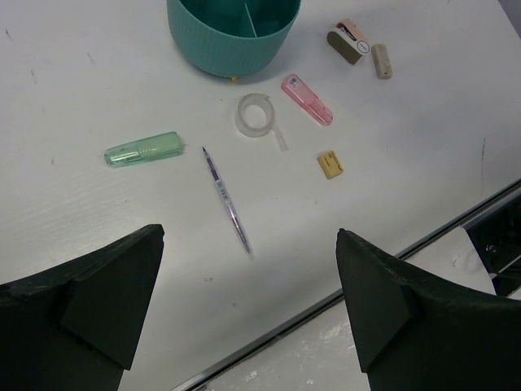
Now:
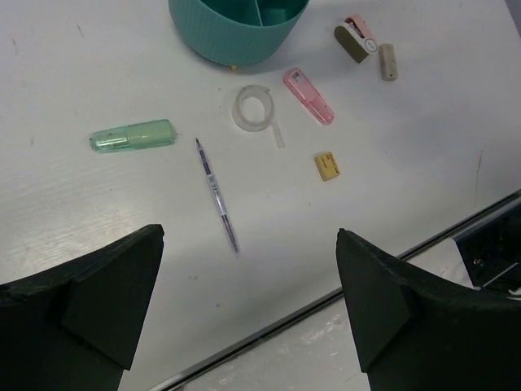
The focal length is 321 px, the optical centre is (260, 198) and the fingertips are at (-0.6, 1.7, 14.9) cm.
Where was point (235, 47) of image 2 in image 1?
[233, 59]
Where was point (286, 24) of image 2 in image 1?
[279, 33]
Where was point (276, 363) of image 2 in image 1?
[294, 359]
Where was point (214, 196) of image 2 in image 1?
[223, 201]
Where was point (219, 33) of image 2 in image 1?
[217, 48]
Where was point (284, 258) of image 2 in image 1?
[295, 256]
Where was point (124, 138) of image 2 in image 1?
[135, 151]
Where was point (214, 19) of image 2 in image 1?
[211, 35]
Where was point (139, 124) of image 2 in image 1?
[149, 138]
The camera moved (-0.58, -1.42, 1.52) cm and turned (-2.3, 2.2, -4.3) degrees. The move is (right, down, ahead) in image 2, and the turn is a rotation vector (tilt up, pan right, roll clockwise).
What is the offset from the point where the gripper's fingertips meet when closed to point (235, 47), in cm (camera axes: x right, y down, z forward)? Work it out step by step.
In image 1: (233, 59)
Lens distortion: small
Corrected for the turn = (233, 59) rotated by (2.3, -2.2, 4.3) degrees = (231, 41)
Parallax in y = 41 − 47 = -6 px, too small to triangulate
Depth ≈ 33.5 cm
Right of the camera = (x − centre x) × depth ÷ focal length = (235 − 260) × 33.5 ÷ 321 = -2.6 cm
Down from the camera = (y − centre y) × depth ÷ focal length = (47 − 198) × 33.5 ÷ 321 = -15.8 cm
Offset = (right, down, depth) − fingertips = (-2.6, -15.8, 33.5) − (-0.6, 1.7, 14.9) = (-2.0, -17.5, 18.6) cm
Between the fingers? no
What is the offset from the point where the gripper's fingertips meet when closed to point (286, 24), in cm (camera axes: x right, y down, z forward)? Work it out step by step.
In image 1: (279, 33)
Lens distortion: small
Corrected for the turn = (279, 33) rotated by (2.3, -2.2, 4.3) degrees = (280, 18)
Parallax in x = 280 − 286 = -6 px, too small to triangulate
Depth ≈ 32.2 cm
Right of the camera = (x − centre x) × depth ÷ focal length = (286 − 260) × 32.2 ÷ 321 = 2.6 cm
Down from the camera = (y − centre y) × depth ÷ focal length = (24 − 198) × 32.2 ÷ 321 = -17.5 cm
Offset = (right, down, depth) − fingertips = (2.6, -17.5, 32.2) − (-0.6, 1.7, 14.9) = (3.2, -19.2, 17.3) cm
Between the fingers? no
